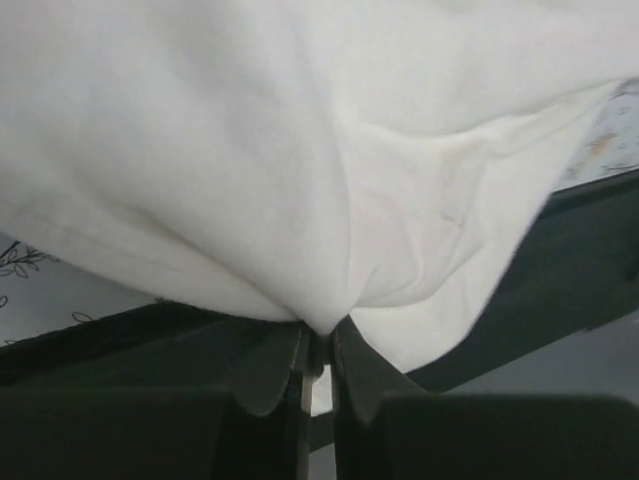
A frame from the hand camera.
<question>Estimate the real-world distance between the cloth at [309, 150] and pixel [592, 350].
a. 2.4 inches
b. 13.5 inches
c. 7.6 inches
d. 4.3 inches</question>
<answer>b.</answer>
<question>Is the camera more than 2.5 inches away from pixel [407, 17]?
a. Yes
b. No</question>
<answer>a.</answer>
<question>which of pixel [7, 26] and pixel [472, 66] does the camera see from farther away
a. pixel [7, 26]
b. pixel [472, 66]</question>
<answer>b.</answer>
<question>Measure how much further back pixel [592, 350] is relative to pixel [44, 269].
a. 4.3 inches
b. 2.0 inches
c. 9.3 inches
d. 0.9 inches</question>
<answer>c.</answer>
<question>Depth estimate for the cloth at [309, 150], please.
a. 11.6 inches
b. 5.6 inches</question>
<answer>b.</answer>
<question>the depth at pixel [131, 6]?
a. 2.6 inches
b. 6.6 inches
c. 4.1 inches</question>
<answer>c.</answer>
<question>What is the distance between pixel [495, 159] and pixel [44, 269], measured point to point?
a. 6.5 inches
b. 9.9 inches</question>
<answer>a.</answer>
